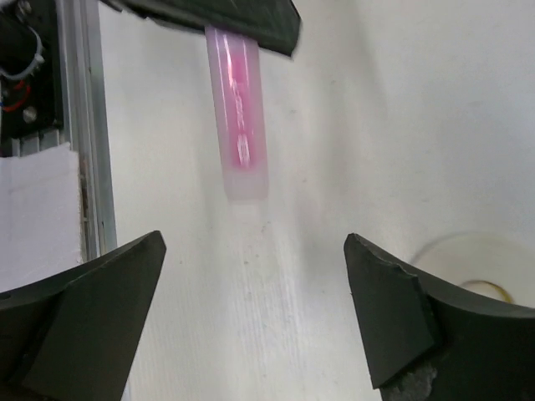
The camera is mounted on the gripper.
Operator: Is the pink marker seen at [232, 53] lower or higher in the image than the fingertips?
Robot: Higher.
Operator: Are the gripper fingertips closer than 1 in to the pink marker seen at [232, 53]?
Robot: No.
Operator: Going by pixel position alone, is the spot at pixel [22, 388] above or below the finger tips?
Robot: Below.
